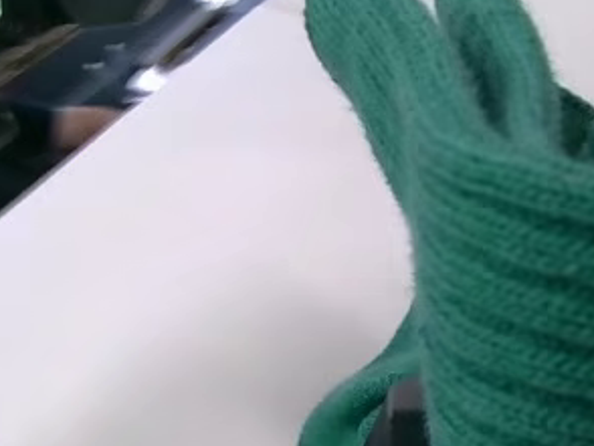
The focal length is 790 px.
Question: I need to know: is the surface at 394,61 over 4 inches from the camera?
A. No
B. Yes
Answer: A.

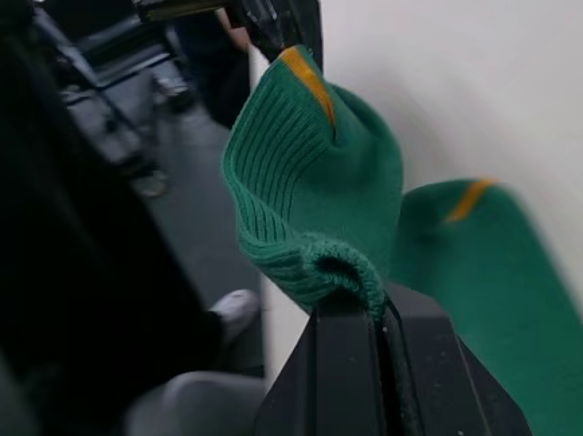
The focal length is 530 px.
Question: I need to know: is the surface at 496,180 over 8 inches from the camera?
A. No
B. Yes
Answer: B.

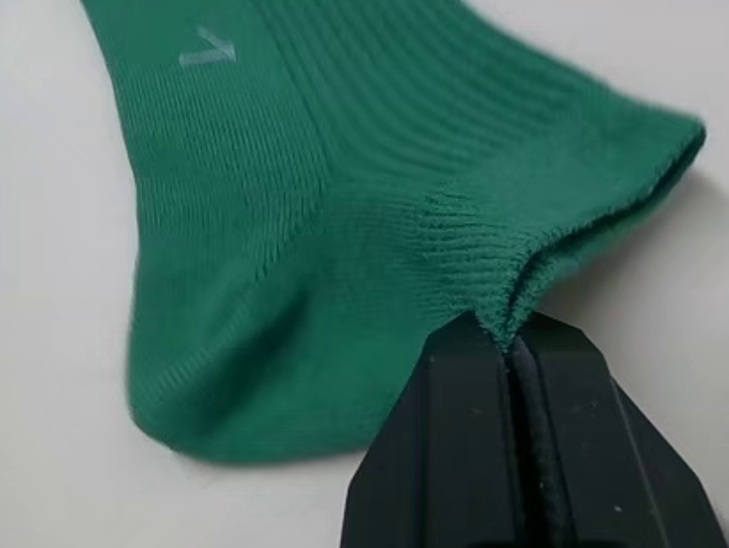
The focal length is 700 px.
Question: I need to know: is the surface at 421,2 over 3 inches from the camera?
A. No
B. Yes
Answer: B.

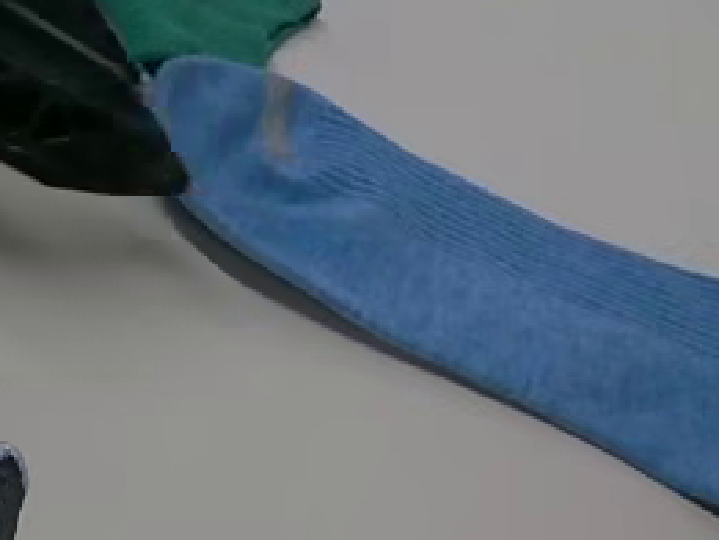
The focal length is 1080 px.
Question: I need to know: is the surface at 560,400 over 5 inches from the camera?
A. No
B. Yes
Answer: B.

